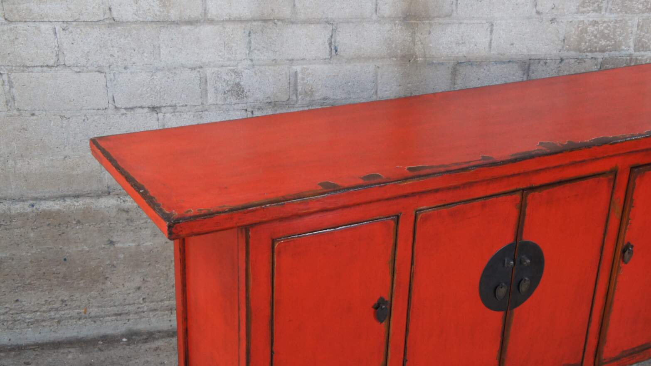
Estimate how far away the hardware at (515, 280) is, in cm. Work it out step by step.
Endpoints: (511, 242), (511, 309)
Physical span: about 17.4 cm
Span in the image = 309 - 242 = 67 px
Focal length: about 990 px
Depth = focal length * physical span / span in the image = 990 * 17.4 / 67 = 257.1 cm
